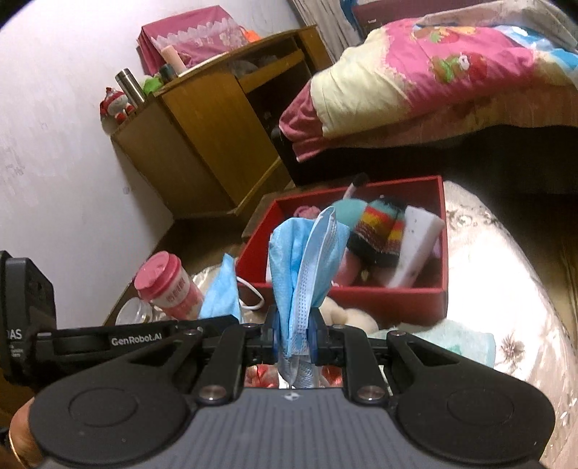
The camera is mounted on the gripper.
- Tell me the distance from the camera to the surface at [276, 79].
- Approx. 51.8 inches
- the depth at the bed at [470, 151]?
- Approx. 15.7 inches
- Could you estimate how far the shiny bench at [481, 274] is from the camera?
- Approx. 10.5 inches
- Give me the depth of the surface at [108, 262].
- Approx. 36.9 inches
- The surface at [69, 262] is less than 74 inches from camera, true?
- Yes
